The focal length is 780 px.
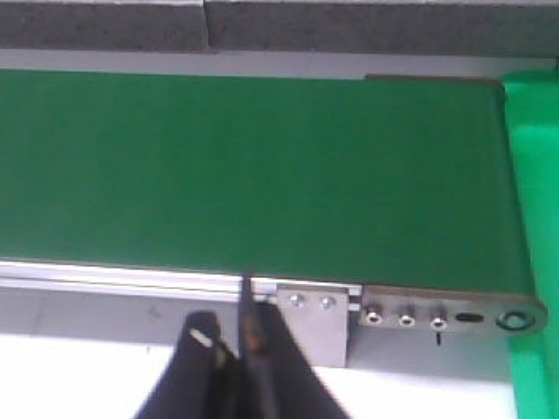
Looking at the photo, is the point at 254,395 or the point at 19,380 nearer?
the point at 254,395

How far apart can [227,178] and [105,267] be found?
0.081 meters

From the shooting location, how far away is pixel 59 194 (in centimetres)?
41.0

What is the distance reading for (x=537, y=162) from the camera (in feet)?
1.679

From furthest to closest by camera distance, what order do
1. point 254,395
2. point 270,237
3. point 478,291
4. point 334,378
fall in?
point 334,378, point 270,237, point 478,291, point 254,395

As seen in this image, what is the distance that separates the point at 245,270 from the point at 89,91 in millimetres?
165

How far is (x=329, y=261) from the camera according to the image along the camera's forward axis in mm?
378

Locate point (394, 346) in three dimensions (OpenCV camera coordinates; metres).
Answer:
(0.060, 0.072, 0.428)

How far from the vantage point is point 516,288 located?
0.364 meters

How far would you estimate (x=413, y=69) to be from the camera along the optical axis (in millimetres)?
515

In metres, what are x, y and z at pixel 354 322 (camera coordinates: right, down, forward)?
(0.041, 0.062, 0.437)

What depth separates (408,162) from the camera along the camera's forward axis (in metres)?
0.419

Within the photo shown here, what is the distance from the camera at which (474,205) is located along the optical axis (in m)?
0.399

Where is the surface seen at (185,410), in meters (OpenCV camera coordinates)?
(-0.010, 0.021, 0.085)

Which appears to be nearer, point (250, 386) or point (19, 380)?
point (250, 386)

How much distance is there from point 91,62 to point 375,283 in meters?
0.272

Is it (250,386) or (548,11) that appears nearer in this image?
(250,386)

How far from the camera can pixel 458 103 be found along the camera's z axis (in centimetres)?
44.5

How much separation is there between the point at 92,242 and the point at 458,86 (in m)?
0.225

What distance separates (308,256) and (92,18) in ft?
0.761

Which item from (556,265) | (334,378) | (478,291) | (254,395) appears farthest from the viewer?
(556,265)

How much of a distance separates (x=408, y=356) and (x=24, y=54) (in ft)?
1.056

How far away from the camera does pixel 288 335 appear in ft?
0.341
